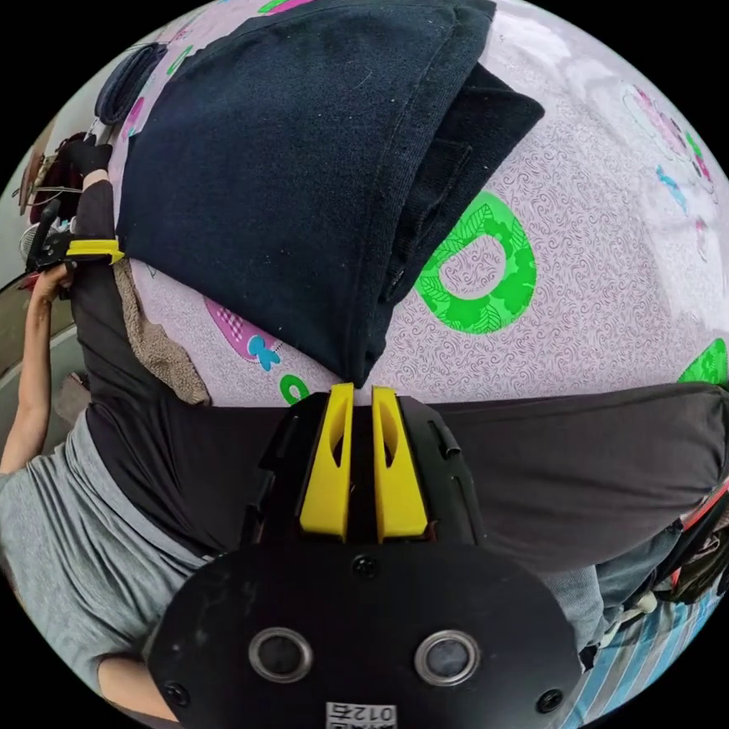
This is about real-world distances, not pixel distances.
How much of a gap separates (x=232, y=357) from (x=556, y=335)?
2.193 feet

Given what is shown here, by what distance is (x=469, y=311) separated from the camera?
0.313m

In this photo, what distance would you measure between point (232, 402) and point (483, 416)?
0.638 metres

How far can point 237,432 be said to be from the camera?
0.463 meters

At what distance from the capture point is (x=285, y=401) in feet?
1.743

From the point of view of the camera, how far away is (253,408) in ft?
1.594

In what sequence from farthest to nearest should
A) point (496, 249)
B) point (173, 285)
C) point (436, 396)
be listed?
point (173, 285) → point (436, 396) → point (496, 249)

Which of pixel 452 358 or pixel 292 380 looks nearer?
pixel 452 358

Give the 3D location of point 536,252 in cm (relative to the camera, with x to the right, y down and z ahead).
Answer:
(22.5, -15.3, 24.6)

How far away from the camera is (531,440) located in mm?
248

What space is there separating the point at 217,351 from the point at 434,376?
549 mm

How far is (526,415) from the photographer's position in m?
0.256

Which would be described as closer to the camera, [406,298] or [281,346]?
[406,298]

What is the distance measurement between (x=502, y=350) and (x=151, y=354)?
955 mm

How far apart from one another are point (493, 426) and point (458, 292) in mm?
187

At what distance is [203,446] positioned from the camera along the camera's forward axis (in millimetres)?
477

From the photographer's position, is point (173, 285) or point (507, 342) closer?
point (507, 342)

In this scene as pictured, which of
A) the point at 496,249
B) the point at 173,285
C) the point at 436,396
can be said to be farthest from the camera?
the point at 173,285

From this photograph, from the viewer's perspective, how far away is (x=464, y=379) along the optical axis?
1.157 feet

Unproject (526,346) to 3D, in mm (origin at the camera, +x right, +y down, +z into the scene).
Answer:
(233, -31, 296)

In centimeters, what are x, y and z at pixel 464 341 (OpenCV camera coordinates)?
(14.8, -3.6, 33.2)

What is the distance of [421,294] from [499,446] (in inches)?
9.19

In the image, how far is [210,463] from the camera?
0.452 m
